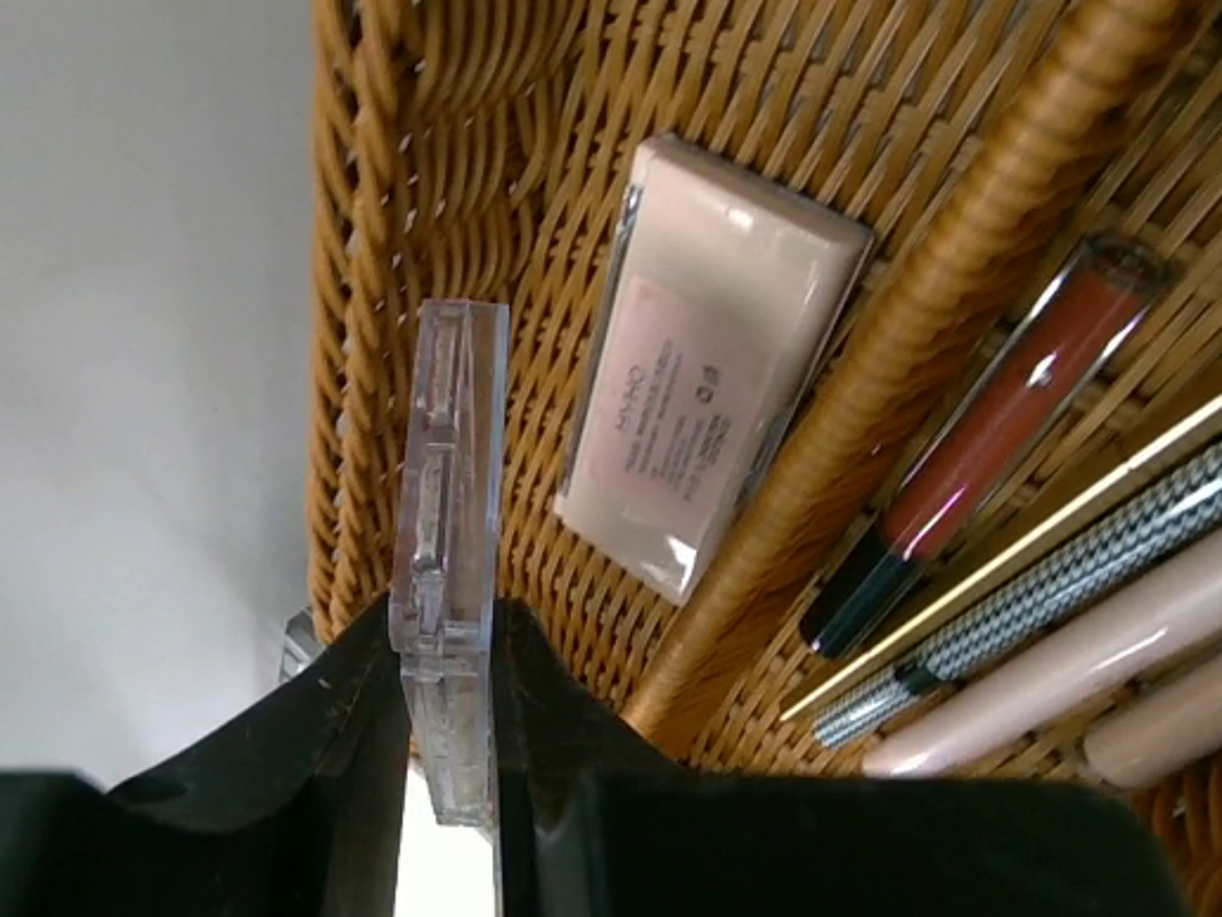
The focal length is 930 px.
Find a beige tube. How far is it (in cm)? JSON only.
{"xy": [1185, 600], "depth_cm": 14.9}
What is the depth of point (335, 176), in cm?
17.1
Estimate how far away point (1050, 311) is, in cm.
14.0
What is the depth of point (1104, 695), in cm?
17.8
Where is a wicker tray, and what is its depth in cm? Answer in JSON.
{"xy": [1073, 77], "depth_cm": 8.9}
